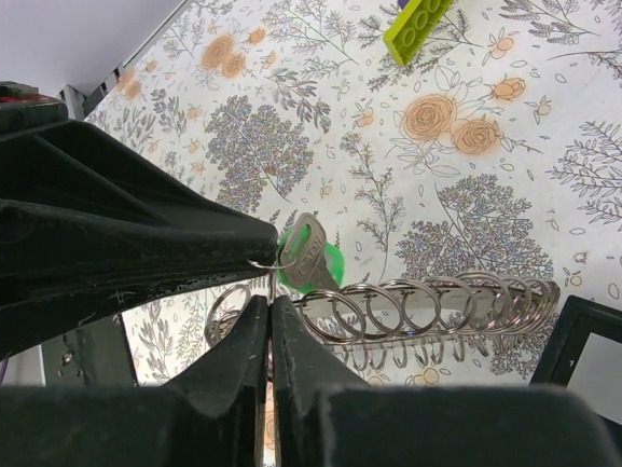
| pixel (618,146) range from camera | 28.8 centimetres. |
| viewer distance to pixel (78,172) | 13.3 centimetres. |
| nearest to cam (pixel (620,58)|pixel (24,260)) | Pixel (24,260). |
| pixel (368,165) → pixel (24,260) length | 29.4 centimetres. |
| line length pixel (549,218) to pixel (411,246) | 8.5 centimetres. |
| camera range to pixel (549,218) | 29.2 centimetres. |
